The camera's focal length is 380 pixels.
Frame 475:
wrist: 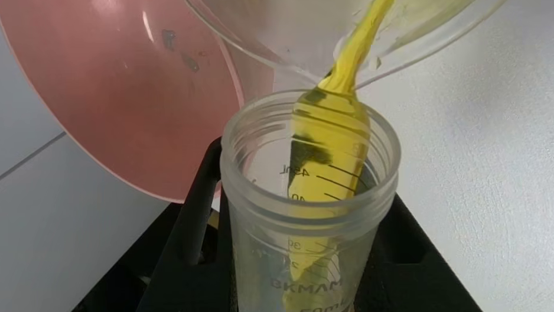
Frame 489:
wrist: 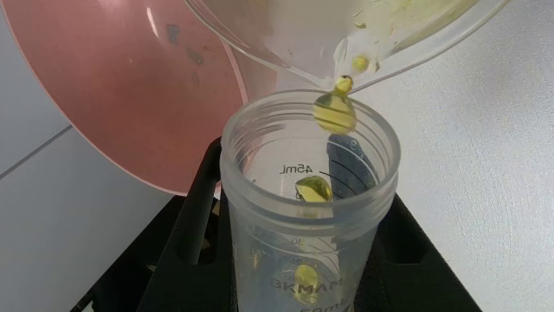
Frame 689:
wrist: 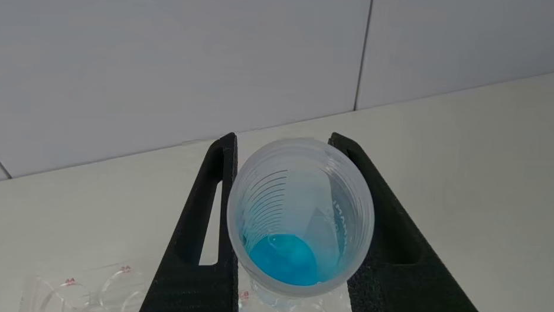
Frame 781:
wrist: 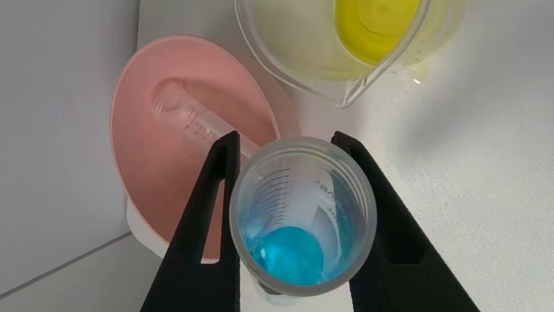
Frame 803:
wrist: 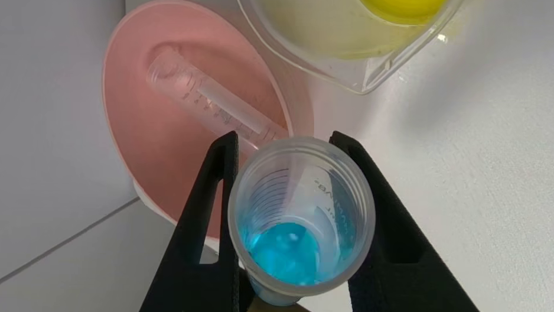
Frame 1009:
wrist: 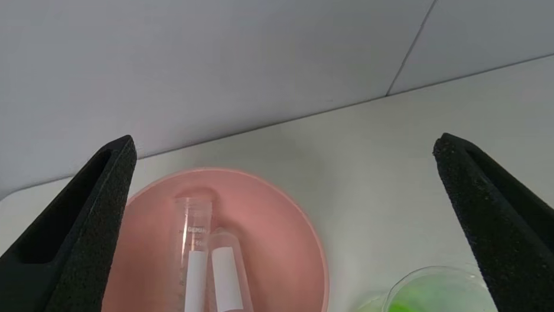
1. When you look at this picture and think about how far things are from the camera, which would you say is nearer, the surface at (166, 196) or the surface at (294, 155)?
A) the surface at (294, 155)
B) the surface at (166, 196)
B
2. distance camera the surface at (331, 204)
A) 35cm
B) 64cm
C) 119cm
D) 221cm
A
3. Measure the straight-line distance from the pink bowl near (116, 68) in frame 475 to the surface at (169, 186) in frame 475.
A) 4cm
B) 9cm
B
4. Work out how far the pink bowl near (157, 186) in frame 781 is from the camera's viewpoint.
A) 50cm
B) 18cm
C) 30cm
C
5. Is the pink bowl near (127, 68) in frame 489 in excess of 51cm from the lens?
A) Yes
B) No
B
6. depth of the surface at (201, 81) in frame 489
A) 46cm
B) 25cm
B
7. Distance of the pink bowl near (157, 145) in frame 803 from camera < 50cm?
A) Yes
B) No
A
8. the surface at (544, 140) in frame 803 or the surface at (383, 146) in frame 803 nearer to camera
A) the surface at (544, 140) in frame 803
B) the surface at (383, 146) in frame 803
A
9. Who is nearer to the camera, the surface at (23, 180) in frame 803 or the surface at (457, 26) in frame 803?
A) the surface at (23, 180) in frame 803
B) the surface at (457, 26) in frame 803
B
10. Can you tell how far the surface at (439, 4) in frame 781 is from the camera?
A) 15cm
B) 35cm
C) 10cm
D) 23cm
D
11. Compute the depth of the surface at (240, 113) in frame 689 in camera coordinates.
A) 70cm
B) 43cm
B
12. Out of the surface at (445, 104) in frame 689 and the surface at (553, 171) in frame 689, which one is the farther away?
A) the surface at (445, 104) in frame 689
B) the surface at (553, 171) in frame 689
A
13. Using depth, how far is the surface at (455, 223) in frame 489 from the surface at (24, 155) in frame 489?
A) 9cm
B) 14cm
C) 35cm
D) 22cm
C
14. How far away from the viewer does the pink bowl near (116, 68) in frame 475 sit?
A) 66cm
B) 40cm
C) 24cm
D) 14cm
C
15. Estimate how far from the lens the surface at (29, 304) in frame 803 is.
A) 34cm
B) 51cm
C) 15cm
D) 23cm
A
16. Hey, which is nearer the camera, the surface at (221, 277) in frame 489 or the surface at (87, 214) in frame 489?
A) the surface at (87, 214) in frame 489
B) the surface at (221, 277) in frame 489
B
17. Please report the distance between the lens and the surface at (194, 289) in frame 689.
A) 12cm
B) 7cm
B
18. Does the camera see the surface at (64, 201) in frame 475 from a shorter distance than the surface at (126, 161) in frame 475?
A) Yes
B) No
B
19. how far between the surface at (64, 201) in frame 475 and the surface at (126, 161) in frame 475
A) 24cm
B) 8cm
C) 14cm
A
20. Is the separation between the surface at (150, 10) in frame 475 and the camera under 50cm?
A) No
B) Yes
B
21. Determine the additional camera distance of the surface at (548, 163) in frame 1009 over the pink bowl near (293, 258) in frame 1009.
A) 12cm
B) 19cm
A
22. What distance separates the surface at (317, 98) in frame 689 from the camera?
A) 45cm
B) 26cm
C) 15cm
A
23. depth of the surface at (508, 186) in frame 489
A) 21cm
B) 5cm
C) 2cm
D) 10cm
A
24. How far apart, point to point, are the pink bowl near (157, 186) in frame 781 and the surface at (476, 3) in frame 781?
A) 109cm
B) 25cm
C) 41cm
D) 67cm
B
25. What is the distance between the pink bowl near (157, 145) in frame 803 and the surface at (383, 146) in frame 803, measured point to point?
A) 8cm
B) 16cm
B
